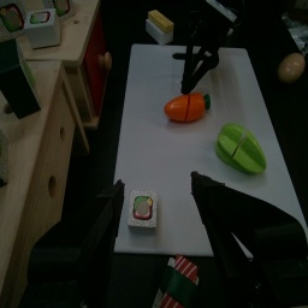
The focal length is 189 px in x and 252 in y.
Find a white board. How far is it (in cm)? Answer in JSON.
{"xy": [156, 156], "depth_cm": 28.5}
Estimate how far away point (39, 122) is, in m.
0.161
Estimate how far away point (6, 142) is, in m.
0.147
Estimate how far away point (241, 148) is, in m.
0.255
